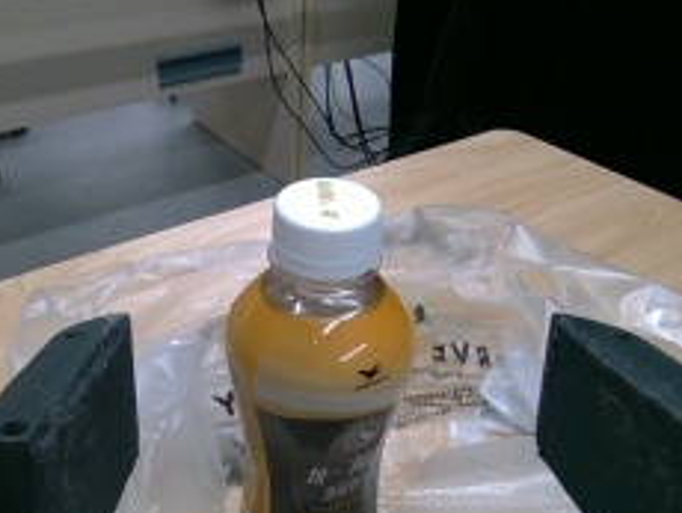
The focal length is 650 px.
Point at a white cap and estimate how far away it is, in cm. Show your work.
Location: (327, 212)
Edge pixels: (274, 229), (381, 229)
Apparent size = 381 - 274 = 107 px
Real size: about 2.8 cm
Depth = focal length * real size / apparent size = 650 * 2.8 / 107 = 17.0 cm
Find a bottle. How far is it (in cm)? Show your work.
Location: (318, 327)
Edge pixels: (229, 370), (410, 370)
Apparent size = 410 - 229 = 181 px
Real size: about 5.4 cm
Depth = focal length * real size / apparent size = 650 * 5.4 / 181 = 19.4 cm
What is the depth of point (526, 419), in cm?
31.9
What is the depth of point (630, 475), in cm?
8.0
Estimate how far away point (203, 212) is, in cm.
168.3
